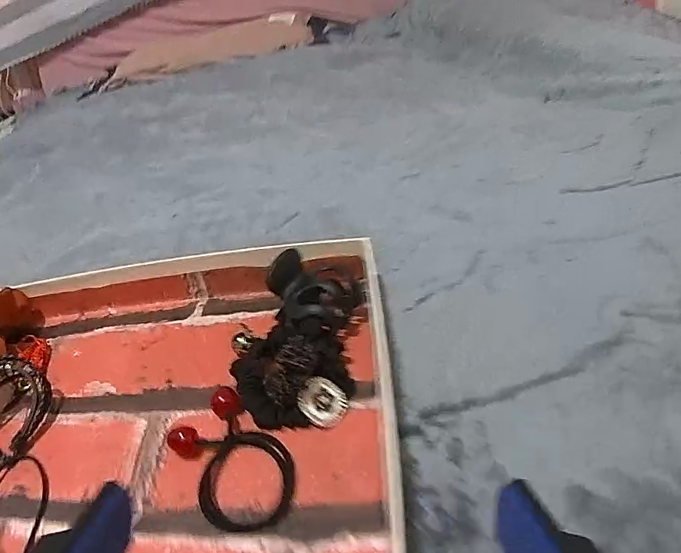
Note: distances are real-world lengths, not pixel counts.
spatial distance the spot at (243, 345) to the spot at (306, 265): 2.9in
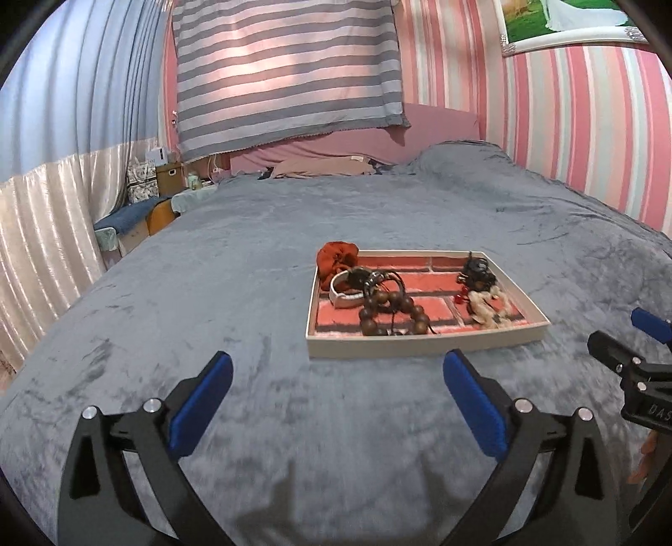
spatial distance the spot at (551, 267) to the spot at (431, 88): 75.0in
